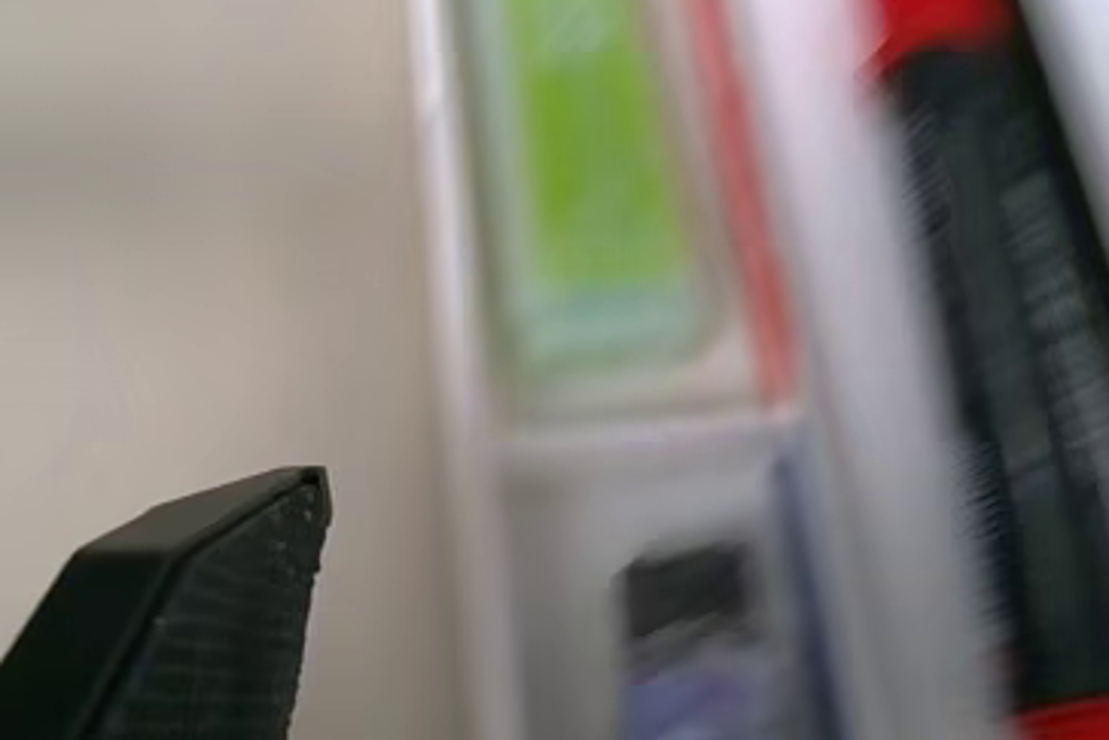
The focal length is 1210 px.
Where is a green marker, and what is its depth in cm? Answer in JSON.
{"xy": [601, 287], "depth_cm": 15.3}
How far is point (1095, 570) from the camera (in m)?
0.13
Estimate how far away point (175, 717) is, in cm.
6.9
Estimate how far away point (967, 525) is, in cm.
14.7
